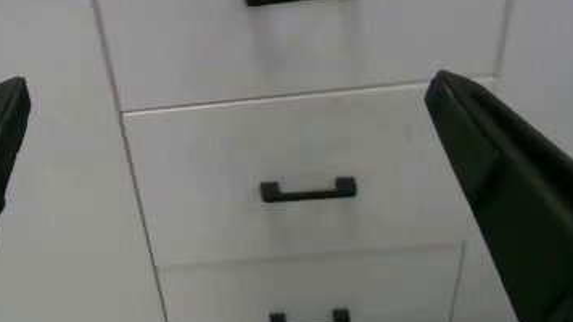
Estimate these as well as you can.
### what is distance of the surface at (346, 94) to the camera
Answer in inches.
Approximately 21 inches.

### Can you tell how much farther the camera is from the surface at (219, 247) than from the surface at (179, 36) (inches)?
Depth difference is 6 inches.

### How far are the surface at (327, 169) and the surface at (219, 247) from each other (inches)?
~6 inches

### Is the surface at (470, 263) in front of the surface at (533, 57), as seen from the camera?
nope

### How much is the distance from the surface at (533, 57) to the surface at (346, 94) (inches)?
Approximately 7 inches.

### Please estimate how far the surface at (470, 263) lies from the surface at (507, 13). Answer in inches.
Around 12 inches.

